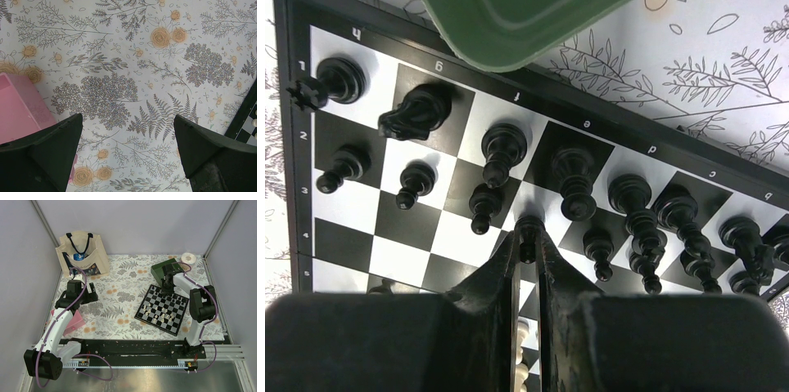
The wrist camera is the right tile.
Are my finger tips less than 2 cm off from the small black pawn at pixel x=528, y=226?
Yes
